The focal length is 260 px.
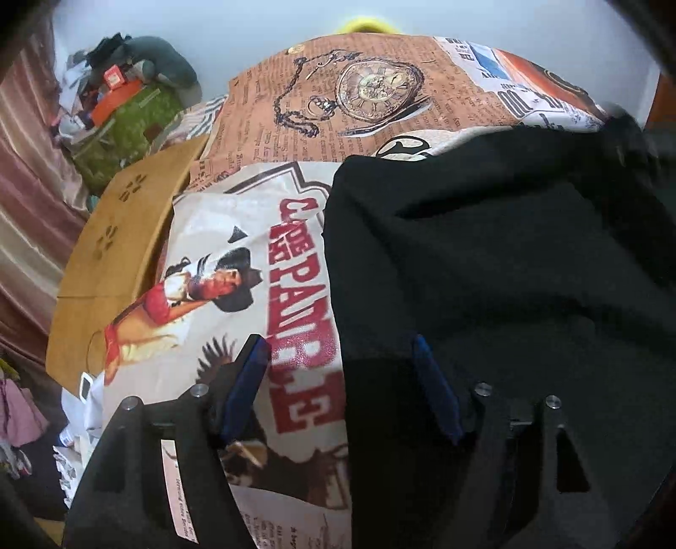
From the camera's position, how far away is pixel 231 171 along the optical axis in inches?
10.62

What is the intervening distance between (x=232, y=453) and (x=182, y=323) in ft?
0.313

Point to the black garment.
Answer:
(486, 261)

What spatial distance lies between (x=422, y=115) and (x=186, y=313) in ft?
1.059

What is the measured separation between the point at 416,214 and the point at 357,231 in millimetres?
37

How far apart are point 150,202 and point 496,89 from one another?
0.570m

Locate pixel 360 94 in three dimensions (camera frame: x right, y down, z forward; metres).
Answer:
(0.032, -0.261, 0.312)

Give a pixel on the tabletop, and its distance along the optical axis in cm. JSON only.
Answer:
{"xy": [262, 253], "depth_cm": 19.9}

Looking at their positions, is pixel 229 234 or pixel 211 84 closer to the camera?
pixel 229 234

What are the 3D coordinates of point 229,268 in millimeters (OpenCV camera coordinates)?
(-85, -4, 189)

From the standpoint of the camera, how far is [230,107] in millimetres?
355

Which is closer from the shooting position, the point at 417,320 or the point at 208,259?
the point at 417,320

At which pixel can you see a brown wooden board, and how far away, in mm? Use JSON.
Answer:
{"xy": [118, 253], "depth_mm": 303}

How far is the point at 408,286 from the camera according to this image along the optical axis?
0.133 metres

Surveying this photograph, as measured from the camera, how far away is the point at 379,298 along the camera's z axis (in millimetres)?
131

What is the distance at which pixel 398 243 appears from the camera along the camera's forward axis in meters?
0.142

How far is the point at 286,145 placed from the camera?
0.284 meters

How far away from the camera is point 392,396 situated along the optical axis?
0.328 ft

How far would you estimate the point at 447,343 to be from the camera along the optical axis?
11.9 centimetres

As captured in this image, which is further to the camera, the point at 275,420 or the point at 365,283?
the point at 365,283
